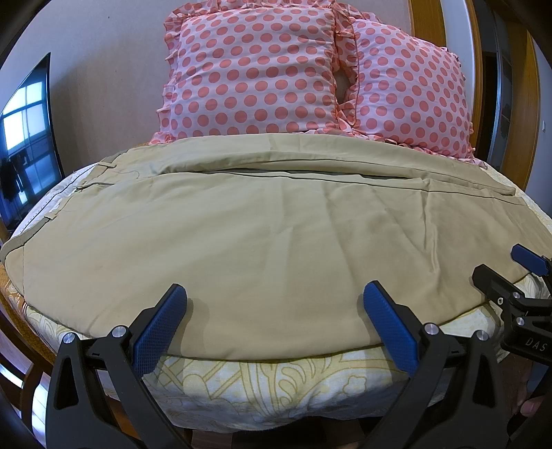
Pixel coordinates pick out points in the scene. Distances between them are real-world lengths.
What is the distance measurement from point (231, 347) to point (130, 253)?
0.113m

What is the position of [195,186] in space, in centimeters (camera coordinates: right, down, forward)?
(-9.9, -4.9, 24.5)

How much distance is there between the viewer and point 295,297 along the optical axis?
0.110 m

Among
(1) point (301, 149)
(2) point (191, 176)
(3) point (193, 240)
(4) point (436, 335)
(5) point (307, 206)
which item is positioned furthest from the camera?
(1) point (301, 149)

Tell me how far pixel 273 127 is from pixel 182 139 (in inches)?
8.90

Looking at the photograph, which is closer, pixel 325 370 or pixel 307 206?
pixel 325 370

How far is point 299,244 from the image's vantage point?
143mm

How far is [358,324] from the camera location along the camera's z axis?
0.094 meters

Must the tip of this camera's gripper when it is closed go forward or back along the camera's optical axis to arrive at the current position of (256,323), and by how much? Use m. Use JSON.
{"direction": "back", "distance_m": 0.032}

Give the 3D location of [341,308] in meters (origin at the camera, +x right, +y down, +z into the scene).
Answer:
(0.035, 0.043, 0.103)

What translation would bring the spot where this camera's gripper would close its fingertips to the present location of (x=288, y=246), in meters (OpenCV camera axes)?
(0.009, -0.021, 0.011)

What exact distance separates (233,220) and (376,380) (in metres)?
0.152

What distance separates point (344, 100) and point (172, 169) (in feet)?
1.749

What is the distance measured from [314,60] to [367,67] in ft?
0.521

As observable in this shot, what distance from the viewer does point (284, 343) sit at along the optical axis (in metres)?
0.090

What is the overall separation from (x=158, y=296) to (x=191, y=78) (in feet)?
1.832

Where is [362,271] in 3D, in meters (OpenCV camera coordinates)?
(0.053, 0.028, 0.121)

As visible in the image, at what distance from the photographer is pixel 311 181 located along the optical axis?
248 millimetres

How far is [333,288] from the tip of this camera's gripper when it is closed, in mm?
37

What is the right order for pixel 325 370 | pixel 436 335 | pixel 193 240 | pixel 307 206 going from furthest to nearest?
pixel 307 206
pixel 193 240
pixel 325 370
pixel 436 335

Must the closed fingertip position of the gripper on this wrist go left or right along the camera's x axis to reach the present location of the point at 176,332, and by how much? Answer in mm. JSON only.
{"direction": "left", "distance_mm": 51}

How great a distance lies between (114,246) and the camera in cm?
14.5

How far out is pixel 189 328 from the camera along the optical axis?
0.310 ft

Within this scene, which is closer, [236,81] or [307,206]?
[307,206]

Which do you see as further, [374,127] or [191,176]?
[374,127]

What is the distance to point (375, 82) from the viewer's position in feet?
1.418

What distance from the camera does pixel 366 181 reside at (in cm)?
26.6
